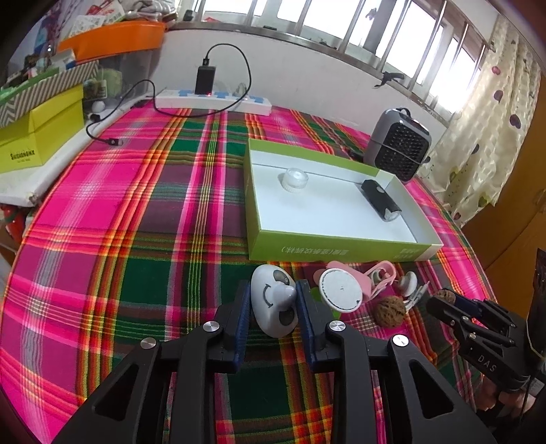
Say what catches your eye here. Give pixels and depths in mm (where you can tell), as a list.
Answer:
- small clear jar [294, 179]
- black bike light [379, 199]: 254 mm
- orange tray [115, 37]
- white power strip [213, 100]: 357 mm
- green box [336, 248]: 163 mm

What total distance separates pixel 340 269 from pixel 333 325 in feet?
0.234

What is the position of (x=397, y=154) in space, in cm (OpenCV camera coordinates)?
(22.2, -13.8, 31.0)

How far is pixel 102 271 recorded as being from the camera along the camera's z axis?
0.390 ft

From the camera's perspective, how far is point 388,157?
12.44 inches

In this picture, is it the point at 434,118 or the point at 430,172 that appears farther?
the point at 430,172

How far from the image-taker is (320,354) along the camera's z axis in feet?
0.214

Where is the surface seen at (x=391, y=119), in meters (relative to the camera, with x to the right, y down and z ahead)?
(0.201, -0.190, 0.276)

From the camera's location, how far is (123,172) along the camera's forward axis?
189 millimetres

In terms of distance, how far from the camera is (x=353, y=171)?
0.279 metres

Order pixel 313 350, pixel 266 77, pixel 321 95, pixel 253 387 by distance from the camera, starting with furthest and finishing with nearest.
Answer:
pixel 321 95 > pixel 266 77 > pixel 253 387 > pixel 313 350

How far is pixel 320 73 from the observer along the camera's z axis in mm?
460

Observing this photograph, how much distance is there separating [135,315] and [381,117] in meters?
0.422

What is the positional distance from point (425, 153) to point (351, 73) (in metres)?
0.359

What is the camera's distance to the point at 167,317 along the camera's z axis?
0.385 ft

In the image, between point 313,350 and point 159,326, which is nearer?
point 313,350

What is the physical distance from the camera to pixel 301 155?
25.3 cm

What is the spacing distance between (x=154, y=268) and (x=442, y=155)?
0.967 meters
